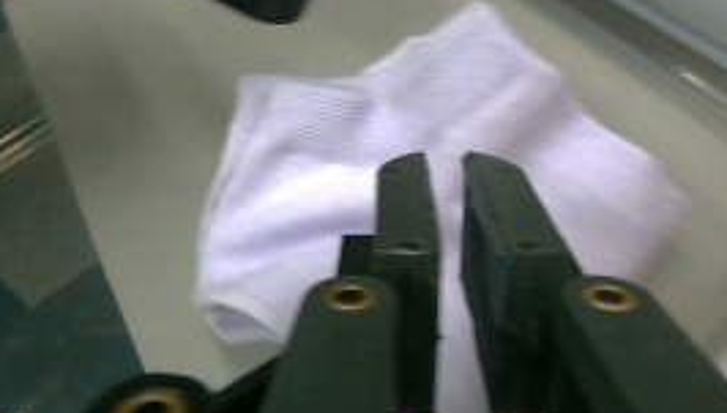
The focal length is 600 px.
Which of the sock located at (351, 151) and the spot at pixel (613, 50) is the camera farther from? The spot at pixel (613, 50).
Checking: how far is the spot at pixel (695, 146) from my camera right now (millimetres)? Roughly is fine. Around 150 millimetres.
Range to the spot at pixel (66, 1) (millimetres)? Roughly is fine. Around 263 millimetres.
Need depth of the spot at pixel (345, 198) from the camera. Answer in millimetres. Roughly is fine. Around 142 millimetres.
